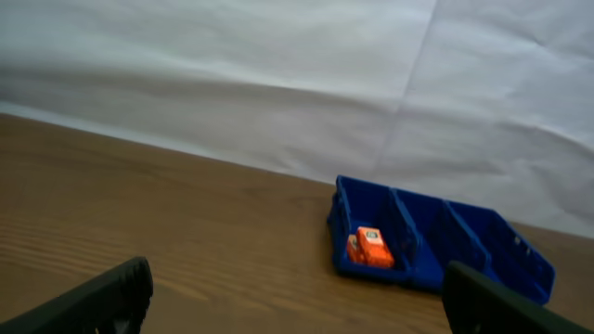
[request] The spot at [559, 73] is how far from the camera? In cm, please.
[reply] Maybe 55.3 cm.
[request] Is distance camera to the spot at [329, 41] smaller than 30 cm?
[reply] Nope
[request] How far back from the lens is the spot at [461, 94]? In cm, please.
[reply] Its depth is about 56.7 cm.
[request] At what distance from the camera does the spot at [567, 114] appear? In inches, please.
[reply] Looks like 23.0 in.
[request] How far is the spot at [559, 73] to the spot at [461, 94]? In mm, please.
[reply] Roughly 177 mm.
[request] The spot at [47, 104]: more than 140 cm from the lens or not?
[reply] Nope
